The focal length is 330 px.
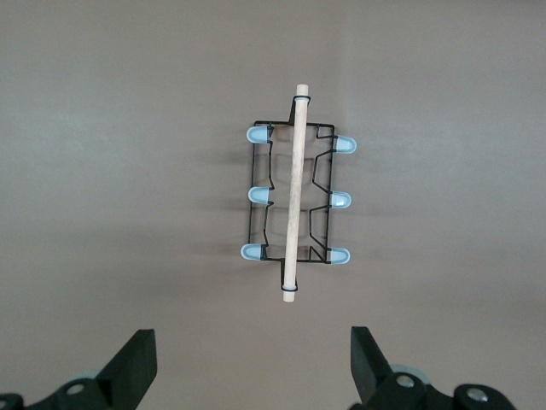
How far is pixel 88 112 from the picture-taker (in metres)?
0.542

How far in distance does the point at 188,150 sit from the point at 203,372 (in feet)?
1.253

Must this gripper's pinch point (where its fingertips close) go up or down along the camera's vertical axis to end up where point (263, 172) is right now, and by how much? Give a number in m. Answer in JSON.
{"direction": "up", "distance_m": 0.123}

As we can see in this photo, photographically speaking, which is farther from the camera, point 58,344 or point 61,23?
point 58,344

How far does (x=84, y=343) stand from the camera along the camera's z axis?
1.865 ft

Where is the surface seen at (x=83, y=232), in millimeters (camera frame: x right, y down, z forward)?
(-326, 41, 556)

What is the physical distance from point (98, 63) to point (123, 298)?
1.289 ft

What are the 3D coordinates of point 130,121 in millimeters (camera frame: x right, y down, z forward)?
(-240, -143, 543)

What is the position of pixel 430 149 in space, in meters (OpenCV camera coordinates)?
(0.256, -0.099, 0.544)

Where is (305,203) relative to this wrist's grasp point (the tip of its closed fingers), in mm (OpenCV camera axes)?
(60, -70, 387)

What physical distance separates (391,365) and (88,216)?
0.577 meters

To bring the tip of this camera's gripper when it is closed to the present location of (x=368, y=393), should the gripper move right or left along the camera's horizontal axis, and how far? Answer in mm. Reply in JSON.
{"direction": "right", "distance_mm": 45}

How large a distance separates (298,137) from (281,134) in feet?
0.574

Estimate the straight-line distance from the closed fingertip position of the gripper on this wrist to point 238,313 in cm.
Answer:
42.0

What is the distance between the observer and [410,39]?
53.2 cm

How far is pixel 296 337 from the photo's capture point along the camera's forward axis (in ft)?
1.859

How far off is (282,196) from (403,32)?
1.087 ft

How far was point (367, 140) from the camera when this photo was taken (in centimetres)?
54.4

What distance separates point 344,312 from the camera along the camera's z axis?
1.848 feet

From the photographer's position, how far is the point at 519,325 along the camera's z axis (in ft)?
1.850

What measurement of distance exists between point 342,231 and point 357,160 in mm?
121

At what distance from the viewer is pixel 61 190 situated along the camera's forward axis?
0.551 metres

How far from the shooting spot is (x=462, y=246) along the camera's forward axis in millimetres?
555
